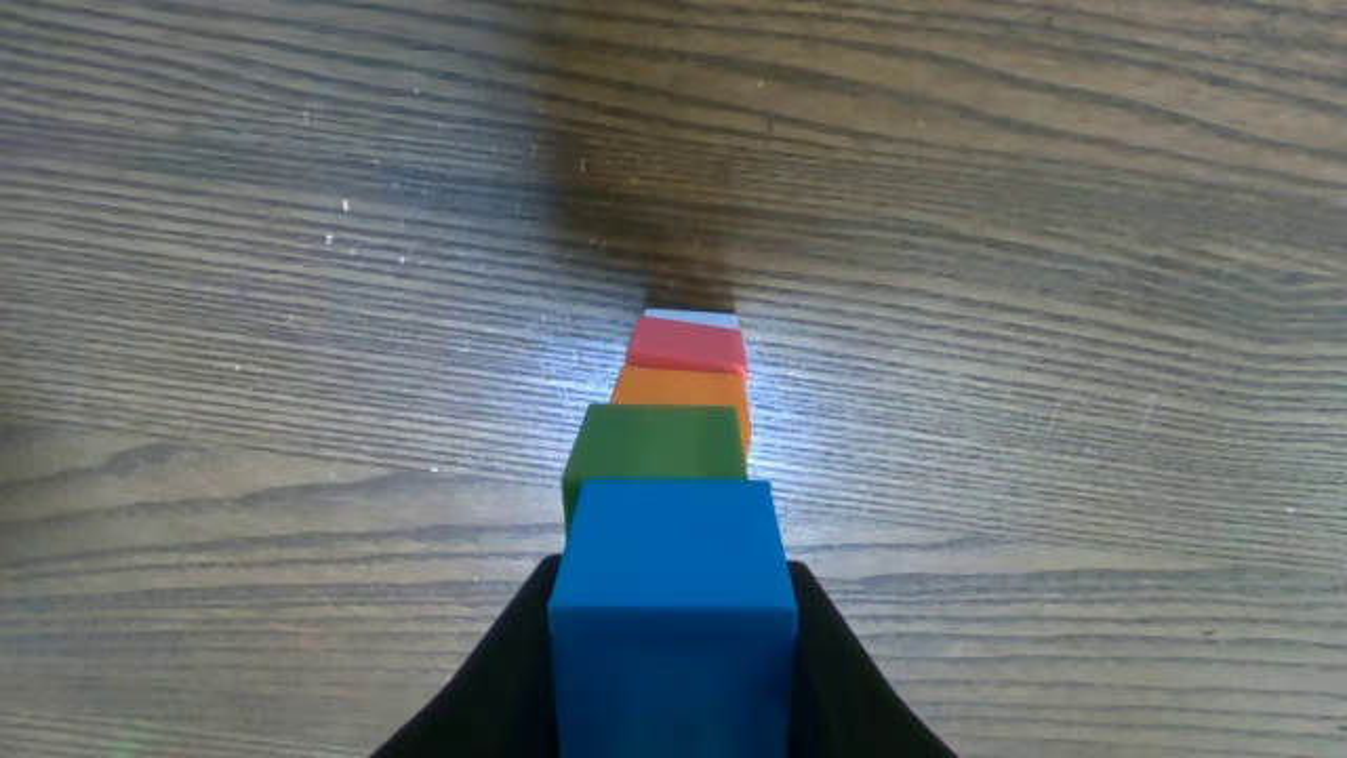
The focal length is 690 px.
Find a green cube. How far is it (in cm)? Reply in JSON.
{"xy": [638, 441], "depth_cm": 10.5}
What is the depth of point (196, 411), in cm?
20.9
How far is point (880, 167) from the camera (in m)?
0.178
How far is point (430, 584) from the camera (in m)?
0.228
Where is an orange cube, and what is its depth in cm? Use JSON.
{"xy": [647, 386], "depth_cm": 13.1}
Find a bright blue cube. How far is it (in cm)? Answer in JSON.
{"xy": [670, 609], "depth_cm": 7.2}
